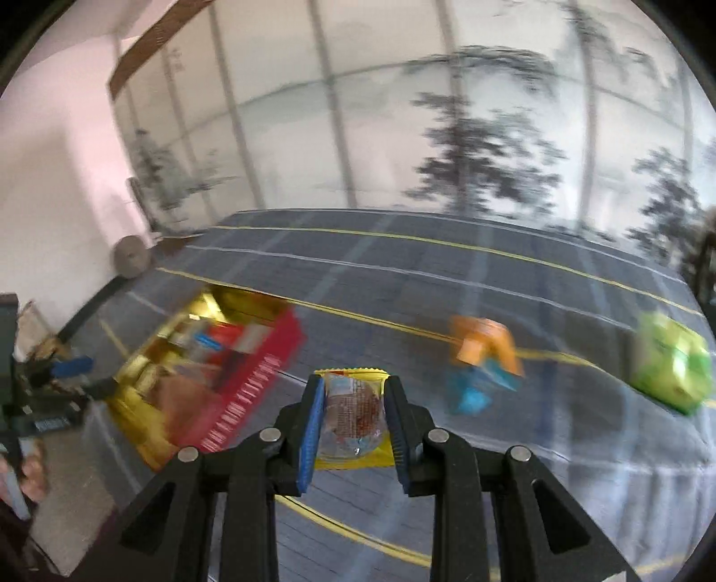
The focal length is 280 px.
> What's the distance from my viewpoint to pixel 295,389? A rough figure will do. Spell it out.
Twenty-seven centimetres
> What's the range from the camera to pixel 398,348? A rough figure will do. Spell it out.
Twenty-nine centimetres
> So which is further, pixel 263,190 or pixel 202,359?
Pixel 263,190
